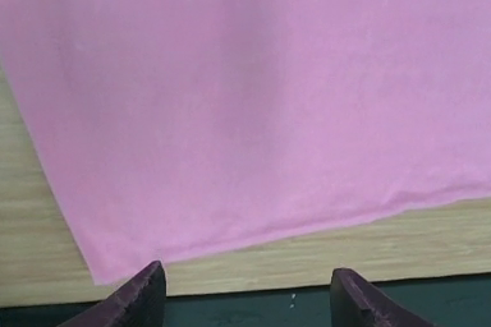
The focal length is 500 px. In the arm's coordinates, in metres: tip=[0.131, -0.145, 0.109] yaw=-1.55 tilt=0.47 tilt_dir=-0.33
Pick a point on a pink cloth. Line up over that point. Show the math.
Pink cloth: pixel (233, 77)
Spot straight below the gripper: (215, 167)
Offset right in the image ≈ 0.009 m
Offset up in the image ≈ 0.042 m
Image right, in the arm's axes = (cos(yaw), sin(yaw)) = (cos(-1.55), sin(-1.55)) = (0.021, -1.000)
Image up, in the arm's axes = (-sin(yaw), cos(yaw)) = (1.000, 0.021)
Move = offset right * image right + offset up * image up = 0.009 * (0.021, -1.000) + 0.042 * (1.000, 0.021) = (0.042, -0.008) m
Goal = tip + move = (0.131, -0.145) + (0.042, -0.008) = (0.173, -0.153) m
Length of the move = sqrt(0.042^2 + (-0.008)^2) = 0.043 m
Lined up before the move (within 0.02 m)? 0.043 >= 0.02, so no
